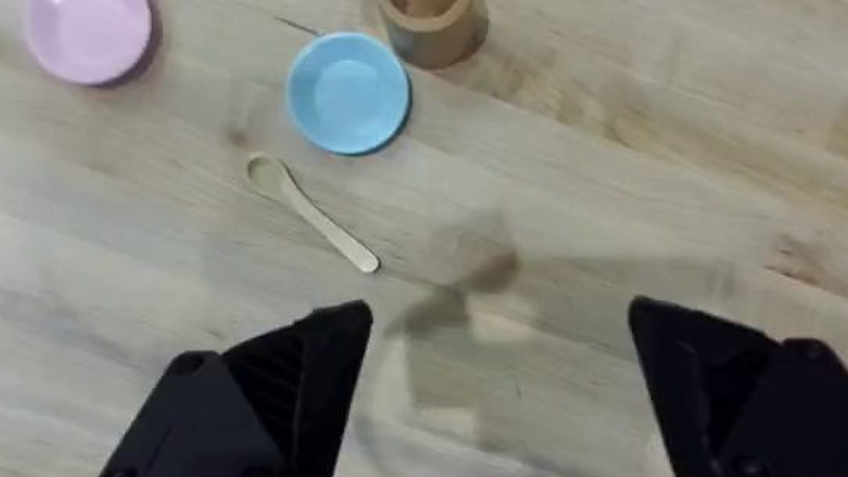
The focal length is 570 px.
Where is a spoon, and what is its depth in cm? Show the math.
Position in the image: (313, 211)
Edges: (249, 156), (366, 272)
Span in pixels = √((366 − 249)² + (272 − 156)²) = 165 px
True span ≈ 11.0 cm
Distance from the camera = focal length × true span / span in pixels = 570 × 11.0 / 165 = 38.0 cm
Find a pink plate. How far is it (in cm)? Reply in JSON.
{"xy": [89, 36], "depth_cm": 37.1}
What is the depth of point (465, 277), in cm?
38.6
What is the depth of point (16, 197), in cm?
37.5
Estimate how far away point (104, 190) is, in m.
0.377
